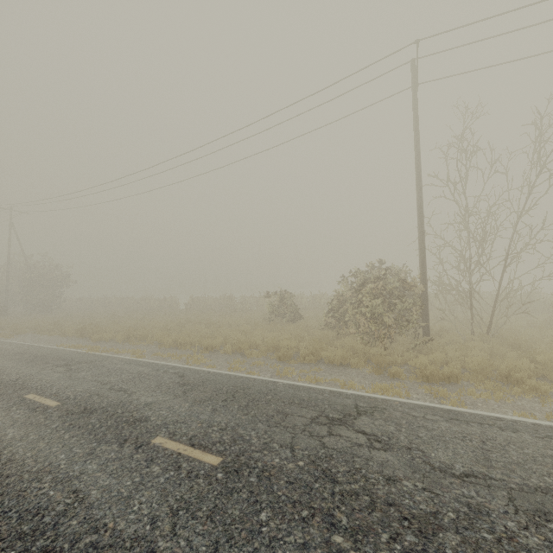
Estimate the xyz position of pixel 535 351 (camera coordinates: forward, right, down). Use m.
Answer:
(8.30, 7.77, 2.24)

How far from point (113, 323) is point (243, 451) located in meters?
18.3

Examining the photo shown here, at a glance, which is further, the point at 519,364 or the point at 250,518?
the point at 519,364

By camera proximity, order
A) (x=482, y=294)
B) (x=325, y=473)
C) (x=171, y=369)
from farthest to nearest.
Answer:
(x=482, y=294)
(x=171, y=369)
(x=325, y=473)

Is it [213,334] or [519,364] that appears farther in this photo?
[213,334]

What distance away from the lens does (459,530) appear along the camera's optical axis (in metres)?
3.00

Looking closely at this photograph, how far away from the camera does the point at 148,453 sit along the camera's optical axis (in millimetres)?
4605

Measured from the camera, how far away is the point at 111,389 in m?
7.52

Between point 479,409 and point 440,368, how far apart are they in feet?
9.42

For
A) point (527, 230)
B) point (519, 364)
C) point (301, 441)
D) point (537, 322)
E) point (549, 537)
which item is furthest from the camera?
point (527, 230)

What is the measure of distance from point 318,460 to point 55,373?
30.4ft

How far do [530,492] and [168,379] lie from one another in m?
7.91

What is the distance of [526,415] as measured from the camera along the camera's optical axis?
5570 mm

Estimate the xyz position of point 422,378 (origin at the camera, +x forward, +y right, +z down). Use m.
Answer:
(7.77, 4.09, 2.85)

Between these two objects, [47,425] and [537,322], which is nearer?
[47,425]

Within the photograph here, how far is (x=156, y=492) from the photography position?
147 inches

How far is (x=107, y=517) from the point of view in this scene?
3395 millimetres

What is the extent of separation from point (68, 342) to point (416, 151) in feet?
65.7

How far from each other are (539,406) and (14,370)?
50.5ft

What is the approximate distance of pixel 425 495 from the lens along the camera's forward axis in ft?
11.4

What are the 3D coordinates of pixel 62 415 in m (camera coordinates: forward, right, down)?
(6.11, -4.72, 3.06)

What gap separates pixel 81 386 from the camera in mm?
7805
